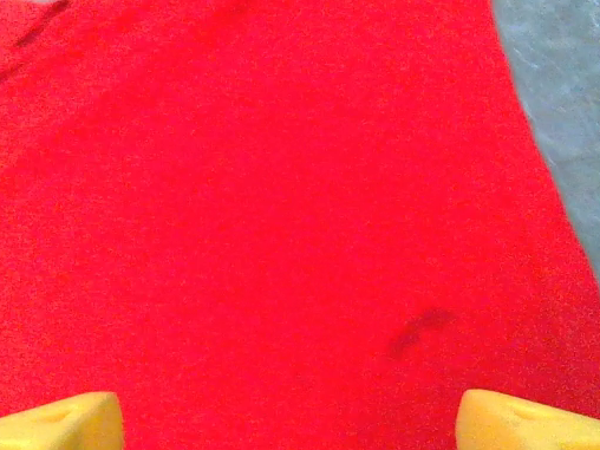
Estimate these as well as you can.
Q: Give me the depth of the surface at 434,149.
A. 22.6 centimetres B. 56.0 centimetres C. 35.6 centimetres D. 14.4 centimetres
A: A.
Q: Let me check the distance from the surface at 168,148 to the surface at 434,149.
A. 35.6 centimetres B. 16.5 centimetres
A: B.
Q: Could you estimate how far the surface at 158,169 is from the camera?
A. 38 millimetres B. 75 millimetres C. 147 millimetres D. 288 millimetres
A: D.
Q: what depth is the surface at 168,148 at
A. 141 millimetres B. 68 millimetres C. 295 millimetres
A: C.
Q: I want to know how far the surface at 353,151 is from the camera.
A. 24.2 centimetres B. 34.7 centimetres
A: A.
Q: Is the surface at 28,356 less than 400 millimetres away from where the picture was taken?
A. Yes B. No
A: A.
